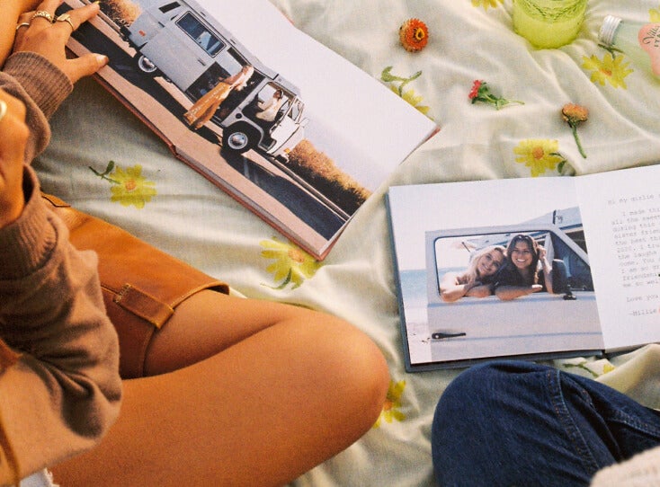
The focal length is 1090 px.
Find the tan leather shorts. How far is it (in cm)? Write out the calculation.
Position in the image: (133, 281)
Edges: (49, 195), (164, 324)
Apparent span = √((164 - 49)² + (324 - 195)²) = 173 px
Actual span ≈ 17.8 cm
Depth = focal length × actual span / apparent span = 1090 × 17.8 / 173 = 112.2 cm
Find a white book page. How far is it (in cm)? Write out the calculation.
Position in the image: (450, 251)
Edges: (406, 186), (581, 353)
Apparent span = √((581 - 406)² + (353 - 186)²) = 242 px
Actual span ≈ 27.1 cm
Depth = focal length × actual span / apparent span = 1090 × 27.1 / 242 = 122.1 cm
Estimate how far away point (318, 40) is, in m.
1.352
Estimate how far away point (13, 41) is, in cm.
123.9
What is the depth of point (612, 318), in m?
1.197
